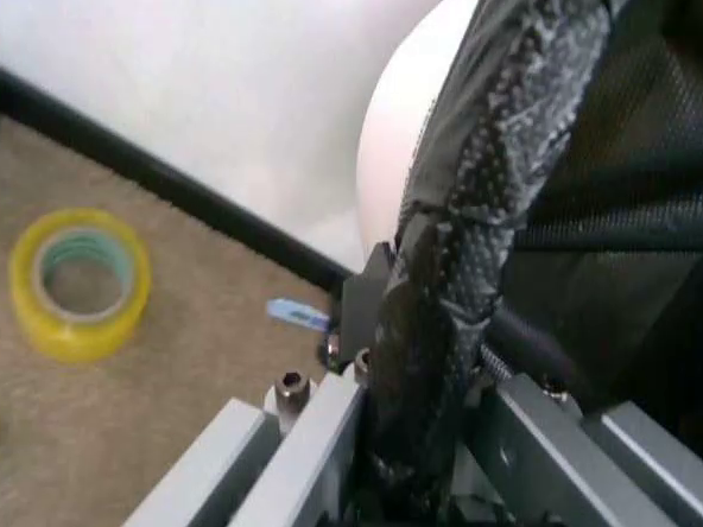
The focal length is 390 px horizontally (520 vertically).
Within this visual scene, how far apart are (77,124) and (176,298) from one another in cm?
19.3

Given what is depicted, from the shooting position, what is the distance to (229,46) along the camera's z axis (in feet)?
1.313

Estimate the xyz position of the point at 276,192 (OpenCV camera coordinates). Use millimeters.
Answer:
(-101, -71, 522)

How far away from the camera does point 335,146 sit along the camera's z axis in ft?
1.537

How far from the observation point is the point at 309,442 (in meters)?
0.073

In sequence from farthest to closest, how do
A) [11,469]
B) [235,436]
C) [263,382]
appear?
[263,382]
[11,469]
[235,436]

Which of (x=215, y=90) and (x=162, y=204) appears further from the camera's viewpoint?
(x=162, y=204)

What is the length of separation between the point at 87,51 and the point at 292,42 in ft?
0.735

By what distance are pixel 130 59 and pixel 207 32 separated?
96mm

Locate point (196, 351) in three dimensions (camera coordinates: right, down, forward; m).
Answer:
(-0.195, 0.083, 0.488)

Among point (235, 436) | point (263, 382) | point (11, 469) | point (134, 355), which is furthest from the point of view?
point (263, 382)

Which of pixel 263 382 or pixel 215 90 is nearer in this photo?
pixel 215 90

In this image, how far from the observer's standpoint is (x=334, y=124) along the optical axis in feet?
1.473

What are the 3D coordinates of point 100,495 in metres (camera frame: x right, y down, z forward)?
(-0.248, 0.172, 0.383)

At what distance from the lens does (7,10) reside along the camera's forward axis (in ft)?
1.296

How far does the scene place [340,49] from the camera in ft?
1.292

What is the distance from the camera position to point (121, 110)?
459mm

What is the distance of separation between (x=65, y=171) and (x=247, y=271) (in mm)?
238

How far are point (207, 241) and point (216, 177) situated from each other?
0.077 m

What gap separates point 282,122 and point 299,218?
0.411 ft

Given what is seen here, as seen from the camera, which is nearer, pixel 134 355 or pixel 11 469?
pixel 11 469

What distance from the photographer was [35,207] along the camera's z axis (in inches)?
17.51

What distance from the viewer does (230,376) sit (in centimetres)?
50.1
